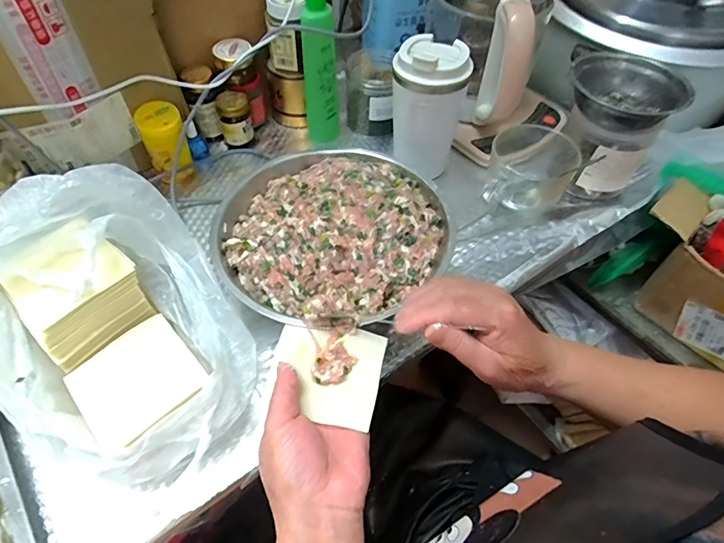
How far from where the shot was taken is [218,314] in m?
0.412

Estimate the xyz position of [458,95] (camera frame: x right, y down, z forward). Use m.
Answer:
(0.110, -0.199, 0.513)

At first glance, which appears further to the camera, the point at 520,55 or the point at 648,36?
the point at 648,36

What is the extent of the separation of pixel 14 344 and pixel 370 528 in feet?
1.461

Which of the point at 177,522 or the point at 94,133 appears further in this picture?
the point at 94,133

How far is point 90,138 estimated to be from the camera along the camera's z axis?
50.4cm

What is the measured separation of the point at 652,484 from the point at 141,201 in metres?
0.407

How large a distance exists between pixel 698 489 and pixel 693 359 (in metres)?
0.474

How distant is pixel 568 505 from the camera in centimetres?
25.7

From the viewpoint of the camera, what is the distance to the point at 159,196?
40.5 cm

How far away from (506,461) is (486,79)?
0.473 m

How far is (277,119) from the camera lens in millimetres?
665

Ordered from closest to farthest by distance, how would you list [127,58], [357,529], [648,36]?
[357,529] < [127,58] < [648,36]

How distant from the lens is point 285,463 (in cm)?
28.4

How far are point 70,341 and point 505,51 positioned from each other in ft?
1.746

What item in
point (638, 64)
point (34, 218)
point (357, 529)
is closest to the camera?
point (357, 529)

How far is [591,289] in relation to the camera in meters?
0.671

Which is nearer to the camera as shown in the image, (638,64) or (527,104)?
(638,64)

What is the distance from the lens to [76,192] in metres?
0.352

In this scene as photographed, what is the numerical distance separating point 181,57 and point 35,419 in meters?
0.454

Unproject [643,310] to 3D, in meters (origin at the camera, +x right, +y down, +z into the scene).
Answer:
(0.395, 0.055, 0.637)

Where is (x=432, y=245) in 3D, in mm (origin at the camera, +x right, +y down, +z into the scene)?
(71, -26, 453)

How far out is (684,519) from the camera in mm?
218
